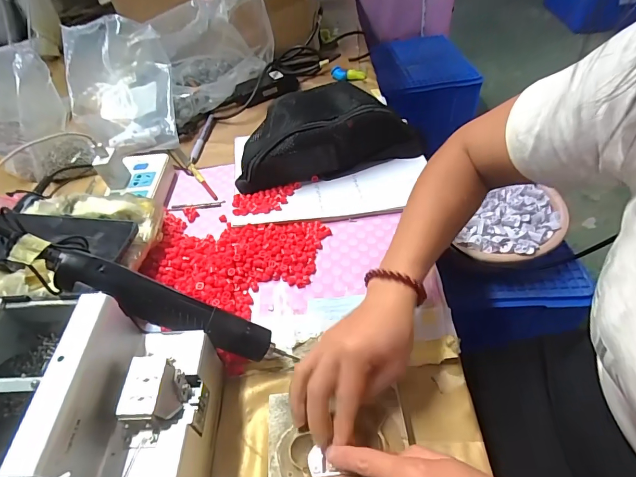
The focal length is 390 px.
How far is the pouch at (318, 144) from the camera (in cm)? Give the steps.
Opposite edges: (236, 179), (418, 133)
Real size parallel to the image plane ≈ 28.1 cm
Size in the image = √((418 − 236)² + (179 − 133)²) = 188 px
Depth = focal length × real size ÷ size in the image = 390 × 28.1 ÷ 188 = 58.3 cm
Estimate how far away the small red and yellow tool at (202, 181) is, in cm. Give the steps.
Opposite edges: (188, 164), (218, 199)
Real size parallel to the image plane ≈ 6.9 cm
Size in the image = √((218 − 188)² + (199 − 164)²) = 46 px
Depth = focal length × real size ÷ size in the image = 390 × 6.9 ÷ 46 = 58.5 cm
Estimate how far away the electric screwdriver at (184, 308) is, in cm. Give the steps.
Opposite edges: (46, 265), (299, 358)
Real size parallel to the image plane ≈ 25.4 cm
Size in the image = √((299 − 46)² + (358 − 265)²) = 270 px
Depth = focal length × real size ÷ size in the image = 390 × 25.4 ÷ 270 = 36.7 cm
